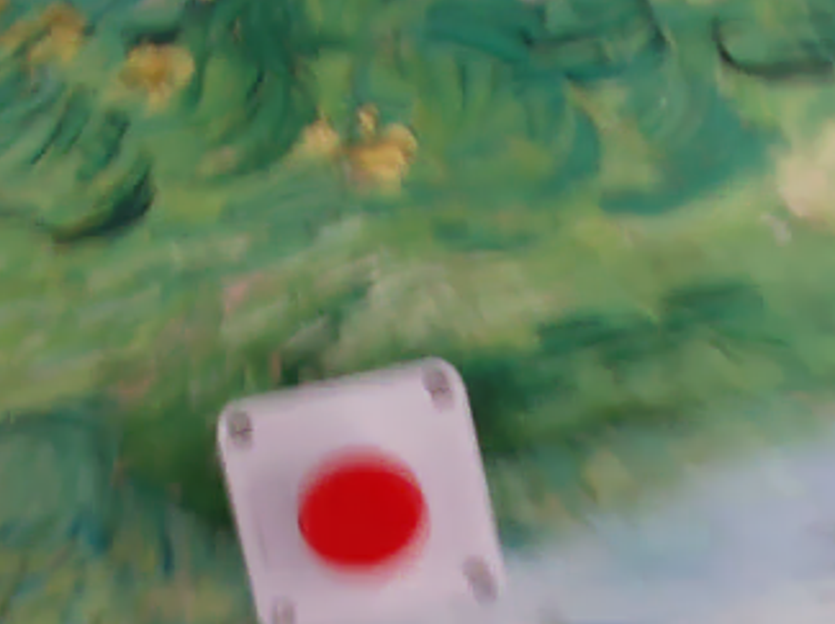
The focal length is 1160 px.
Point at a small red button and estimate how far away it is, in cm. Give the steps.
Pixel: (360, 502)
Edges: (301, 511), (425, 511)
Span in the image = 425 - 301 = 124 px
Physical span: about 3.4 cm
Depth = focal length * physical span / span in the image = 1160 * 3.4 / 124 = 31.8 cm
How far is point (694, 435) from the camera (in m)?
0.409
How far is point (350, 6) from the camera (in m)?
0.398
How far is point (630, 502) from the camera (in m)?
0.409
